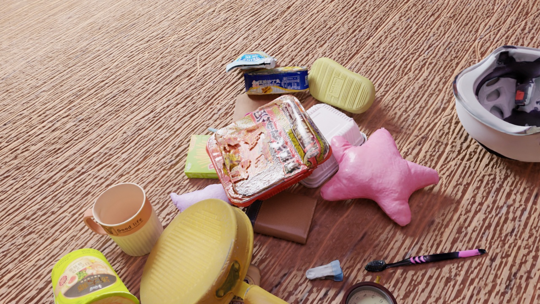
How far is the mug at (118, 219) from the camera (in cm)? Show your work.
Opposite edges: (98, 197), (159, 237)
Real size ≈ 12.2 cm
Apparent size = √((159 − 98)² + (237 − 197)²) = 73 px
Focal length ≈ 390 px
Distance from the camera = focal length × real size ÷ apparent size = 390 × 12.2 ÷ 73 = 65.2 cm
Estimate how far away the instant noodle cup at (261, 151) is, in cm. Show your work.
Opposite edges: (219, 180), (316, 126)
Real size ≈ 19.2 cm
Apparent size = √((316 − 219)² + (180 − 126)²) = 111 px
Distance from the camera = focal length × real size ÷ apparent size = 390 × 19.2 ÷ 111 = 67.5 cm
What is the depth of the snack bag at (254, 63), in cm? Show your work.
Opposite edges: (226, 66), (276, 62)
Real size ≈ 11.5 cm
Apparent size = √((276 − 226)² + (66 − 62)²) = 50 px
Distance from the camera = focal length × real size ÷ apparent size = 390 × 11.5 ÷ 50 = 89.7 cm
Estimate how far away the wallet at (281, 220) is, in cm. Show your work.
Opposite edges: (246, 208), (311, 224)
Real size ≈ 11.4 cm
Apparent size = √((311 − 246)² + (224 − 208)²) = 67 px
Distance from the camera = focal length × real size ÷ apparent size = 390 × 11.4 ÷ 67 = 66.4 cm
